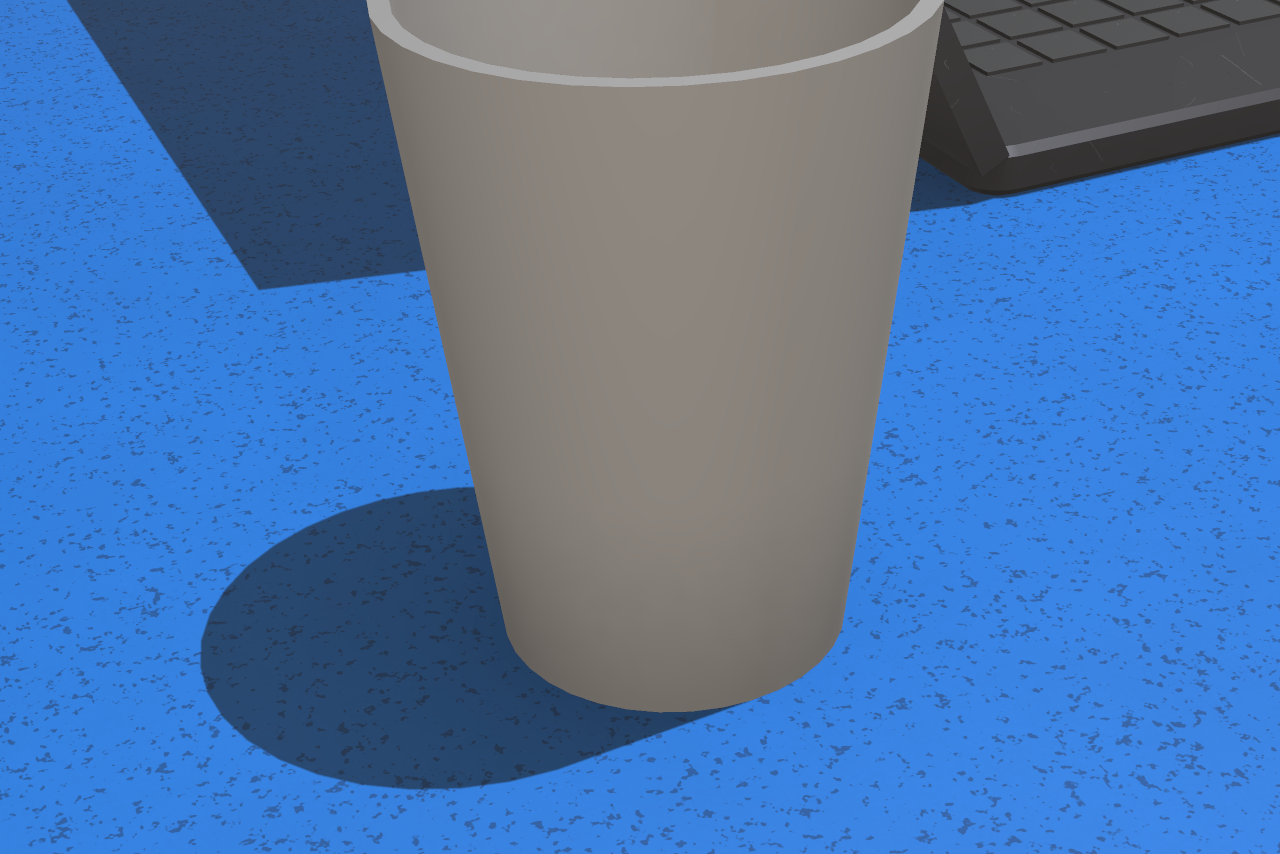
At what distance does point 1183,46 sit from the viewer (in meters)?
0.509

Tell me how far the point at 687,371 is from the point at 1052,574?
95 mm

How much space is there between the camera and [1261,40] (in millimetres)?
511

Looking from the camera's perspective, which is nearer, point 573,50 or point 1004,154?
point 573,50

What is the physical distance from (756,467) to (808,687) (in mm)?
46

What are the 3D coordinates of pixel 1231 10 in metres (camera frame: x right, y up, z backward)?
(0.154, 0.109, -0.528)

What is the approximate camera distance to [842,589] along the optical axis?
31.0cm

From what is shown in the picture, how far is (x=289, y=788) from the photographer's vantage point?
291 mm

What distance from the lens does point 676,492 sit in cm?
27.8

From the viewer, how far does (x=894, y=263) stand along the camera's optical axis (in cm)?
28.0

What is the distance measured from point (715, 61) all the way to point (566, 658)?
0.095 meters

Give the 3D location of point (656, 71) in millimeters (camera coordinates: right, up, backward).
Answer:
(3, 55, -316)

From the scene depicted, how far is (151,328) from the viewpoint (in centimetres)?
41.9

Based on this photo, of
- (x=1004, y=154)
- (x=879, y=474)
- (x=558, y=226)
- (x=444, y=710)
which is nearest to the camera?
(x=558, y=226)

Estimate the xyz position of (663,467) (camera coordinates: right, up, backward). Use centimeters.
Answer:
(0.3, -0.6, -27.6)

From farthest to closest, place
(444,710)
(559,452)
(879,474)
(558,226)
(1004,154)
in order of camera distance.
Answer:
(1004,154) > (879,474) > (444,710) > (559,452) > (558,226)

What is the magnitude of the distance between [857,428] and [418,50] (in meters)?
0.083

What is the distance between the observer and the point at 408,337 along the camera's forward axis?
16.20 inches

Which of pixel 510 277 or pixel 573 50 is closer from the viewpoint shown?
pixel 510 277

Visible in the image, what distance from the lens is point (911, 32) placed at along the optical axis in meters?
0.255

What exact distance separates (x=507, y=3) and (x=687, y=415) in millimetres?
75

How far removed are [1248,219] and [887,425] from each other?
123 mm
